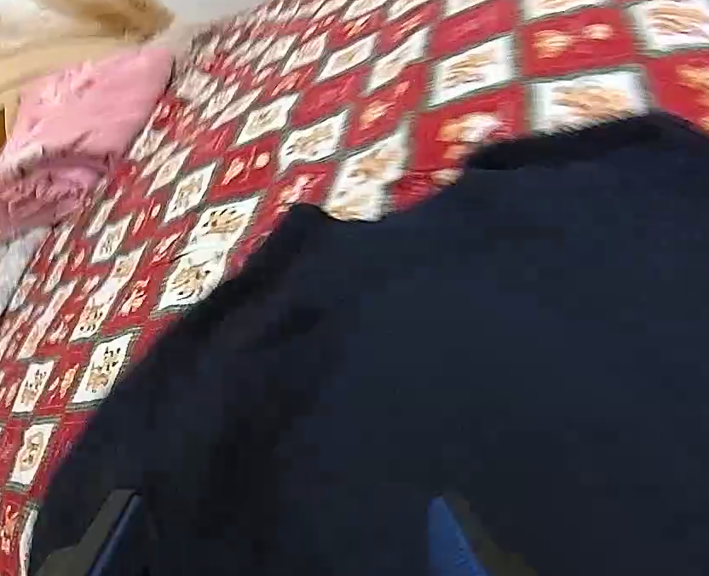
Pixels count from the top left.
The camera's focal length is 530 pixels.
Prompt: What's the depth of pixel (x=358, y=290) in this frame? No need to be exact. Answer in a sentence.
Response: The depth is 286 millimeters.

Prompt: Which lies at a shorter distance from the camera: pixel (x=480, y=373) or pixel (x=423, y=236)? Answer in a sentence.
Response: That's pixel (x=480, y=373).

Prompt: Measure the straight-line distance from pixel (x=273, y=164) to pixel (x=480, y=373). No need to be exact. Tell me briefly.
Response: Around 387 millimeters, point to point.

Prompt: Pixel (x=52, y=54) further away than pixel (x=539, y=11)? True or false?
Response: True.

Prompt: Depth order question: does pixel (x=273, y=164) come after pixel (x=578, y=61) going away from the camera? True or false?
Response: True.

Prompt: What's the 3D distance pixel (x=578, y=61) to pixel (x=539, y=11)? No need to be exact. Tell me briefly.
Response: Somewhere around 118 millimeters.

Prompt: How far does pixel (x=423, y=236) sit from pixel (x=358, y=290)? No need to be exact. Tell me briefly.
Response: Around 47 millimeters, point to point.

